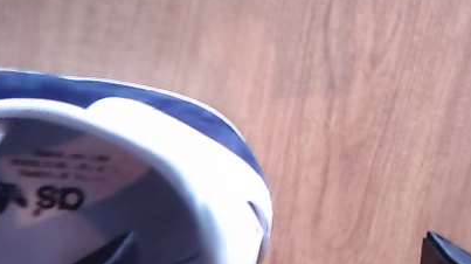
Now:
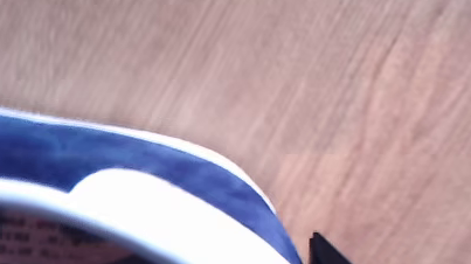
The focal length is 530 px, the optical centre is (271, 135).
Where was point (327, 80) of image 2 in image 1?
[291, 41]
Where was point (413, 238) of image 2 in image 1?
[398, 144]
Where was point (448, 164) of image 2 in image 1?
[406, 78]
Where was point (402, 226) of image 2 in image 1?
[386, 137]
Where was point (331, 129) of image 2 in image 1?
[305, 77]
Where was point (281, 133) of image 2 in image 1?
[268, 91]
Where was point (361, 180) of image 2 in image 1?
[342, 110]
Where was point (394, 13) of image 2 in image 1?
out of view
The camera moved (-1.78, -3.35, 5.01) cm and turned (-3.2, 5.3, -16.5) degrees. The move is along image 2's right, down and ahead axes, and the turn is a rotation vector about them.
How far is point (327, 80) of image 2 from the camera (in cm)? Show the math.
Match in image 1: (291, 41)
Lens distortion: small
Without the rotation = (291, 41) rotated by (3.2, -5.3, 16.5) degrees = (273, 13)
Shift in y = 13 - 80 = -67 px
Pixels from centre = 13 - 135 = -122 px
Depth = (focal length · move down - pixels from centre · move ahead) / shift = (530 · (-3.35) - (-122) · 5.01) / (-67) = (-1775.5 - (-611.22)) / (-67) = -1164.28 / (-67) = 17.4 cm
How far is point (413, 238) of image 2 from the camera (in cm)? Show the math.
Match in image 1: (398, 144)
Lens distortion: small
Without the rotation = (398, 144) rotated by (3.2, -5.3, 16.5) degrees = (344, 143)
Shift in y = 143 - 238 = -95 px
Pixels from centre = 143 - 135 = 8 px
Depth = (focal length · move down - pixels from centre · move ahead) / shift = (530 · (-3.35) - 8 · 5.01) / (-95) = (-1775.5 - 40.08) / (-95) = -1815.58 / (-95) = 19.1 cm
